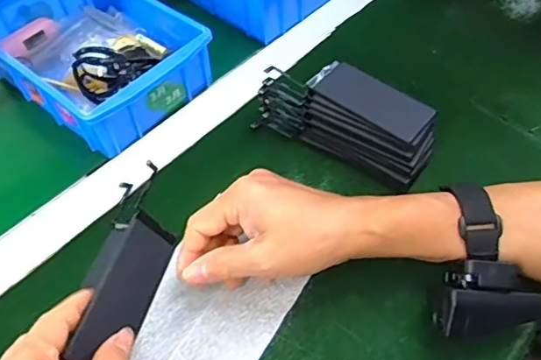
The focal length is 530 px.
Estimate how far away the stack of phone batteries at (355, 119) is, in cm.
44.5
